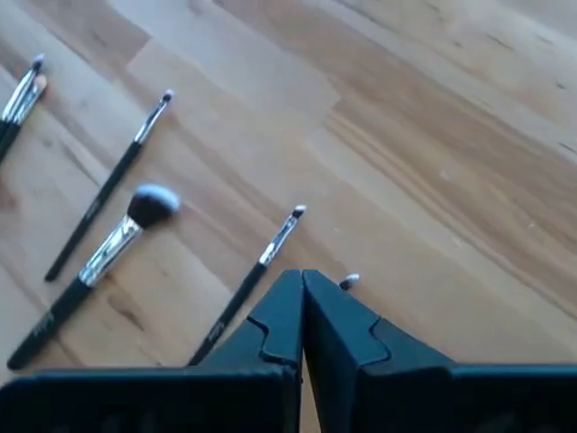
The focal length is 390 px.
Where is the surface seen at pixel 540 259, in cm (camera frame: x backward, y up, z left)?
(-19.2, -2.0, -12.0)

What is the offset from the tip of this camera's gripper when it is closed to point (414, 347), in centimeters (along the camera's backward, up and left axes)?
(4.5, -0.2, -1.6)

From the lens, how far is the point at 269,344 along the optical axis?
0.064m

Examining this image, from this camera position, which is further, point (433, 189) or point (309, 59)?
point (309, 59)

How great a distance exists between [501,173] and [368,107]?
0.255 ft

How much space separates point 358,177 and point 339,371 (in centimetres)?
15.8

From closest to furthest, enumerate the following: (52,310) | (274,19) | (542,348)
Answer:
(542,348)
(52,310)
(274,19)

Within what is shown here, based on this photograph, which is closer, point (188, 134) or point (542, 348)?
point (542, 348)

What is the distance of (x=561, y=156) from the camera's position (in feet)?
0.658

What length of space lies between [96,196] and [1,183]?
0.081 meters

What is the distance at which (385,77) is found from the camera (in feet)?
0.746

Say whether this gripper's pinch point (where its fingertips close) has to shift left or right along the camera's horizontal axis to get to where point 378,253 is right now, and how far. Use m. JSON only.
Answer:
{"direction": "right", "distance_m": 0.041}

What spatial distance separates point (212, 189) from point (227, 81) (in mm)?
71

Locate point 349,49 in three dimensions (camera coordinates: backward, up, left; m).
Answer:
(-0.235, 0.099, -0.036)

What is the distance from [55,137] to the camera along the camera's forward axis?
26.1 cm

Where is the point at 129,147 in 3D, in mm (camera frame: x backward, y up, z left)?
(-245, 44, 102)

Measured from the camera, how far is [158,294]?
0.729ft

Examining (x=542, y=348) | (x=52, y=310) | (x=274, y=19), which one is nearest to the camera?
(x=542, y=348)

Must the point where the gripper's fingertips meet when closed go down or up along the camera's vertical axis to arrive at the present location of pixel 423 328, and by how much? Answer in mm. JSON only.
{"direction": "down", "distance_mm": 36}

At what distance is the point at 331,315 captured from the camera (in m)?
0.076

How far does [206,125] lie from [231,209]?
2.27 inches

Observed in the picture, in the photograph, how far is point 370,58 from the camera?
0.232 metres

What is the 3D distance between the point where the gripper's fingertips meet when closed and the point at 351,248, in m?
0.103

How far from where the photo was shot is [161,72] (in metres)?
0.257

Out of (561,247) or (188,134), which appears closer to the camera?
(561,247)

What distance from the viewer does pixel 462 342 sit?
190 mm

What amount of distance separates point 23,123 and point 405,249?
271mm
